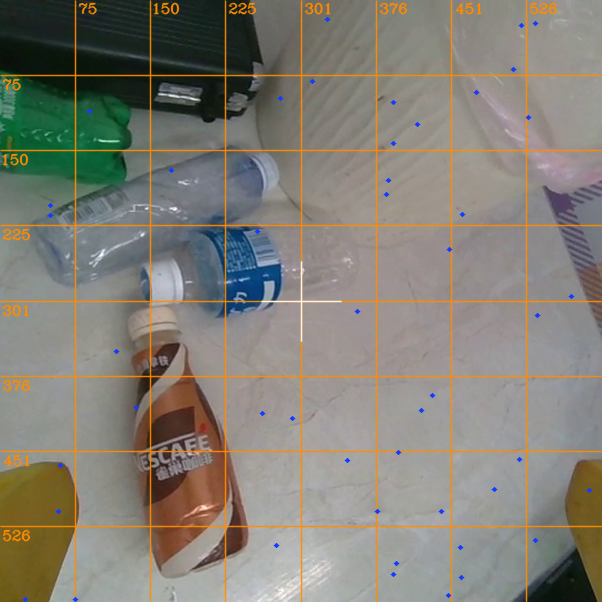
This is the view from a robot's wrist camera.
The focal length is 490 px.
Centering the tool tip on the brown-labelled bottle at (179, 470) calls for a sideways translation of 80 mm left.
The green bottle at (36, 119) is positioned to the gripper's left.
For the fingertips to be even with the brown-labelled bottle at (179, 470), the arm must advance 147 mm.
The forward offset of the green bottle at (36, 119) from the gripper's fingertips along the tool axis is 245 mm.
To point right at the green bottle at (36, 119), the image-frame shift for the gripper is up.
